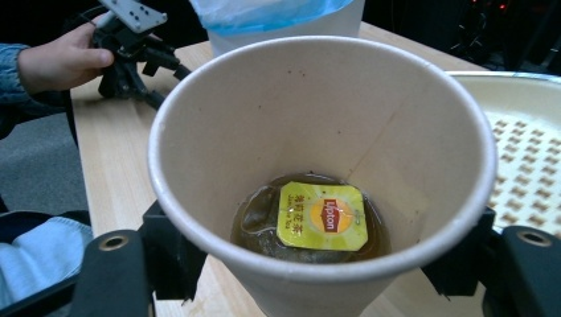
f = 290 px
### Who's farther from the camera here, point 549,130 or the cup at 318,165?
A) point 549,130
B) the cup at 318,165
A

